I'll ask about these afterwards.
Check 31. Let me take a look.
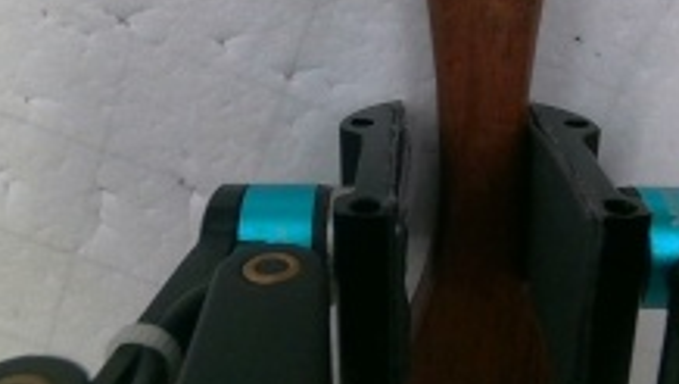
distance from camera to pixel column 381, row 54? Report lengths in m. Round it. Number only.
0.10

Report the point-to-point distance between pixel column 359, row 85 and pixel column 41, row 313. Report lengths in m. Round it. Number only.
0.07

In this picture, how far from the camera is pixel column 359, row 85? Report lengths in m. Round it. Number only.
0.10

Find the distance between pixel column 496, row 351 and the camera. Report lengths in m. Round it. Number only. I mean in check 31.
0.09

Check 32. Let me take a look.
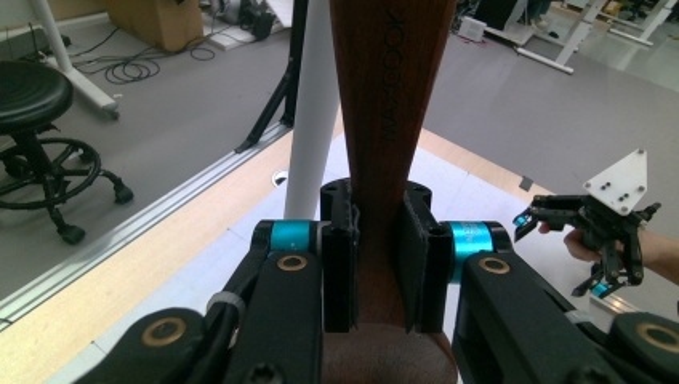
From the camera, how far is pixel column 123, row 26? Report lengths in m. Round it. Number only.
2.03

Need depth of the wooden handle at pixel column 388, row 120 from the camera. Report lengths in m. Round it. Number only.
0.08

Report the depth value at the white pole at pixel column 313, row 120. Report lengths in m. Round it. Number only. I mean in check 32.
0.15

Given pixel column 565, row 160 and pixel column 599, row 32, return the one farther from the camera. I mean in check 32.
pixel column 599, row 32

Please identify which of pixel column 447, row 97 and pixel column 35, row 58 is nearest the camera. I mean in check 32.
pixel column 35, row 58

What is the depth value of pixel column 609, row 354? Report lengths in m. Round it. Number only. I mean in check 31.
0.07

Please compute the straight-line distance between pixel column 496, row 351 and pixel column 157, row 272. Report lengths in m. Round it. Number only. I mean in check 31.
0.06

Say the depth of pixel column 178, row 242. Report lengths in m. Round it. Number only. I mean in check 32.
0.48

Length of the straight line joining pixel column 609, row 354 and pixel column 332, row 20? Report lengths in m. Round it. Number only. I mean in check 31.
0.06

